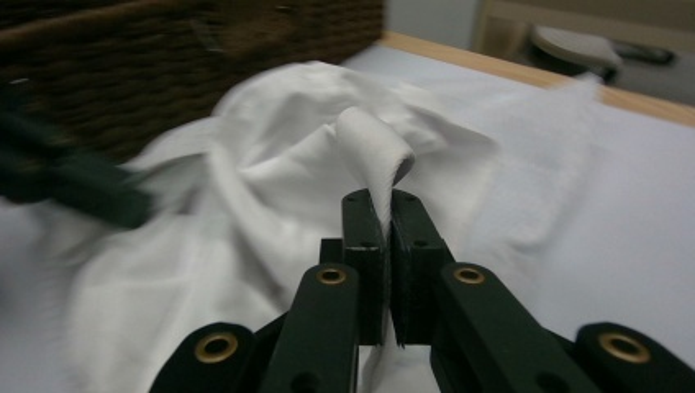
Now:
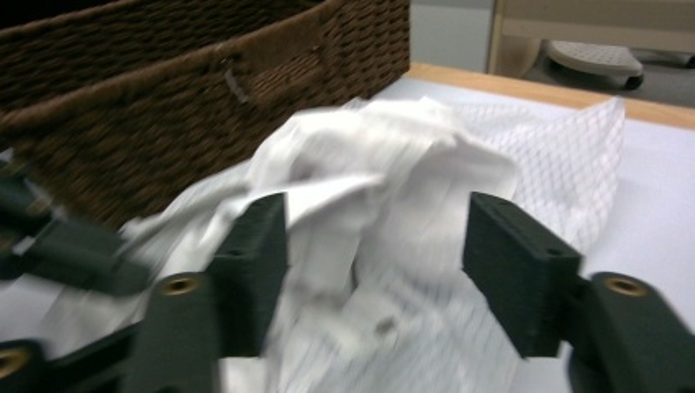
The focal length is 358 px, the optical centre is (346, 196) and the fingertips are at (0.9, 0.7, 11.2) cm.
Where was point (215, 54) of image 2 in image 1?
[185, 0]
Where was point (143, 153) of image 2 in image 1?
[110, 93]
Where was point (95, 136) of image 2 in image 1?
[60, 71]
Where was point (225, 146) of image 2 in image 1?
[194, 96]
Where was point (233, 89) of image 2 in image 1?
[205, 38]
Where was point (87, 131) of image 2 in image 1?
[51, 65]
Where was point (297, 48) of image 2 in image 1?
[269, 3]
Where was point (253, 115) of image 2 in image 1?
[224, 67]
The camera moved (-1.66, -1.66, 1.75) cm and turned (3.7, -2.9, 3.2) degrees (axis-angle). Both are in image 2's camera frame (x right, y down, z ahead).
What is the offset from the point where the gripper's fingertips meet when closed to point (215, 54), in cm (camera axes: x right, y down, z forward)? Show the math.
In image 1: (185, 0)
Lens distortion: small, but the parallax is too slight for a reliable depth
Depth ≈ 24.0 cm
Right of the camera = (x - centre x) * depth / focal length = (215 - 346) * 24.0 / 358 = -8.8 cm
Down from the camera = (y - centre y) * depth / focal length = (54 - 196) * 24.0 / 358 = -9.5 cm
Offset = (right, down, depth) - fingertips = (-8.8, -9.5, 24.0) - (0.9, 0.7, 11.2) = (-9.7, -10.2, 12.8) cm
Is that point where the fingertips would close? no
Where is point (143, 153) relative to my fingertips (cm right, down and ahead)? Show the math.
In image 1: (110, 93)
Lens distortion: small
With the camera's turn undone = (110, 93) rotated by (-3.7, 2.9, -3.2) degrees = (134, 133)
Disparity in y = 133 - 153 = -20 px
Pixels from centre = 133 - 196 = -63 px
Depth = (focal length * move down - pixels from centre * move ahead) / disparity = (358 * (-1.66) - (-63) * 1.75) / (-20) = (-594.28 - (-110.25)) / (-20) = -484.03 / (-20) = 24.2 cm
Right of the camera ≈ -13.9 cm
Down from the camera ≈ -2.9 cm
Offset = (right, down, depth) - fingertips = (-13.9, -2.9, 24.2) - (0.9, 0.7, 11.2) = (-14.8, -3.6, 13.0) cm
Is that point where the fingertips would close? no
